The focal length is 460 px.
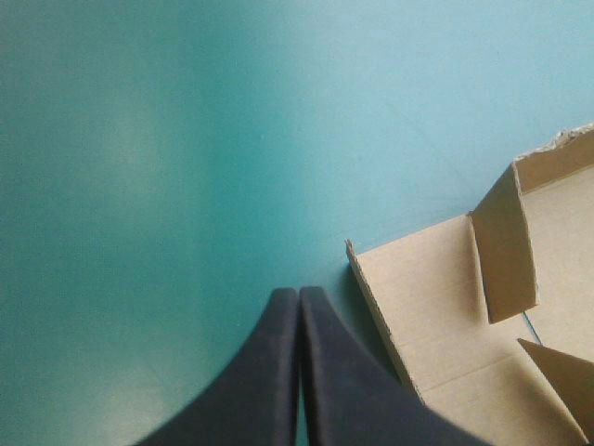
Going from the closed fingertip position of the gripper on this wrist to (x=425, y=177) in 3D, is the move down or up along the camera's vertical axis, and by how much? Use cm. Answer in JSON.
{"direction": "up", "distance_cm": 5.0}

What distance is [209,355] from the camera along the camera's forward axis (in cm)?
35.5

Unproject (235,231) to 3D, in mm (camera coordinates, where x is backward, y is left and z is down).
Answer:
(-383, 48, 26)

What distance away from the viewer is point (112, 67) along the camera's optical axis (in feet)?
1.45

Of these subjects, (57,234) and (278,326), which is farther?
(57,234)

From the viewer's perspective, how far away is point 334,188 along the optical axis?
0.39 m

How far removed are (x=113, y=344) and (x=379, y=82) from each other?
31.3 centimetres

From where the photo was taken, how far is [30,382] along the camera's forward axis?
35.9cm

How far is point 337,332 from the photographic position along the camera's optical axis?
9.2 centimetres

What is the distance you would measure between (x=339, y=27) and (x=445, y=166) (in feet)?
0.54

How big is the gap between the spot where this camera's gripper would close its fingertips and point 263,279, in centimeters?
25.3

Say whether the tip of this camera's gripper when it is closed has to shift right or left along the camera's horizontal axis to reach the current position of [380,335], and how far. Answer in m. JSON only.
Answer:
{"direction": "right", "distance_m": 0.065}

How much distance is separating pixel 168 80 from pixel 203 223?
145mm

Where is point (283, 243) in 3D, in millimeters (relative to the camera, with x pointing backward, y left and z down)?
(-376, 8, 36)

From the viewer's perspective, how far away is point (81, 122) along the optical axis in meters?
0.43

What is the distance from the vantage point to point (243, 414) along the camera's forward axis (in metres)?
0.07

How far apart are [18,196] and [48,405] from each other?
17.8 cm

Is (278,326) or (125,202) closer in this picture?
(278,326)

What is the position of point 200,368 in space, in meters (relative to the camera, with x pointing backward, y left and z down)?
(-0.353, 0.071, 0.129)

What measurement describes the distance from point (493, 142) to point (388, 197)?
100 mm

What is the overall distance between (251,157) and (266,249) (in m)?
0.08

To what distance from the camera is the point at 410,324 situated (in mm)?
349

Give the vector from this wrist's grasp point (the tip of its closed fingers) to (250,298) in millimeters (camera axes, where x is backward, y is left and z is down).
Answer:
(-245, 36, 47)

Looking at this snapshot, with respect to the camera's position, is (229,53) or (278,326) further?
(229,53)

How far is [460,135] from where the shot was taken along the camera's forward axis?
0.39 metres
